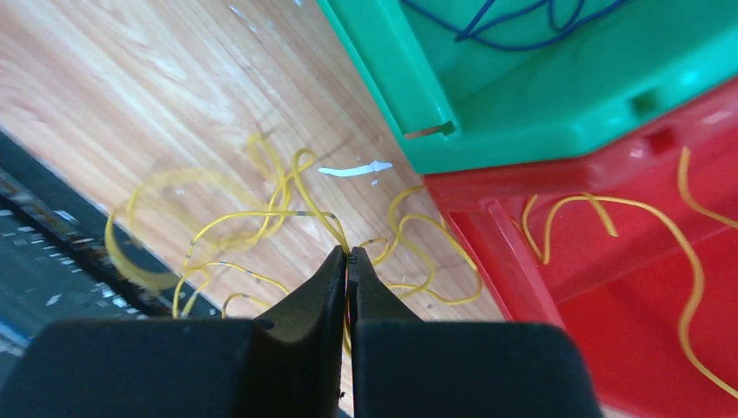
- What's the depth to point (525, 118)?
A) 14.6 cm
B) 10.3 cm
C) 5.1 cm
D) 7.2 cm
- B) 10.3 cm
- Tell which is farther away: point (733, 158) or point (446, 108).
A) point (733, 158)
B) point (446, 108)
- A) point (733, 158)
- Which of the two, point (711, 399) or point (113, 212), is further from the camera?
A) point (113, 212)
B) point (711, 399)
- A) point (113, 212)
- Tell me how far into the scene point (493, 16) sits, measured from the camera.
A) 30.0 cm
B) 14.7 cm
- B) 14.7 cm
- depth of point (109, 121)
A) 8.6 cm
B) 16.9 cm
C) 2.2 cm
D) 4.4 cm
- B) 16.9 cm
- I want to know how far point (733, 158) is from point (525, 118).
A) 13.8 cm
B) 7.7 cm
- A) 13.8 cm
